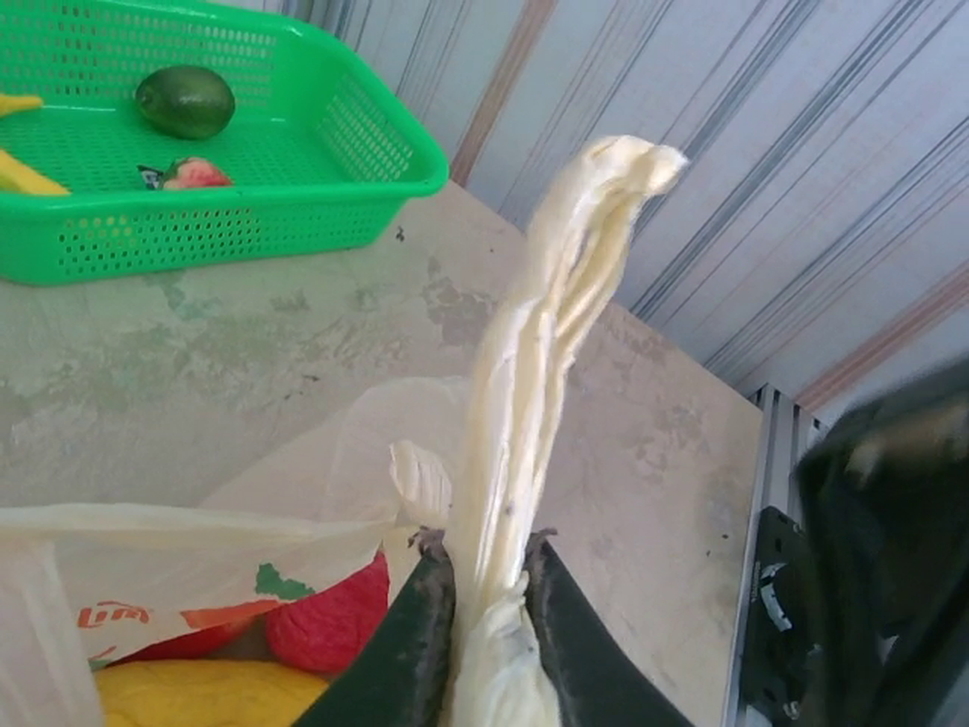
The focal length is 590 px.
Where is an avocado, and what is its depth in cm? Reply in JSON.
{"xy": [186, 102], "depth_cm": 50.2}
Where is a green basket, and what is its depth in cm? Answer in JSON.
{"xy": [324, 155], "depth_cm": 61.2}
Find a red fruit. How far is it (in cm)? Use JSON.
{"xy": [318, 635], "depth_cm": 28.5}
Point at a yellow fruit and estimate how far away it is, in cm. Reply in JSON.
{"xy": [206, 692], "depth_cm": 25.2}
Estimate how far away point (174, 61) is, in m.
0.526
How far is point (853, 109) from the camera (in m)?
0.559
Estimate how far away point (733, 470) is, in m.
0.586
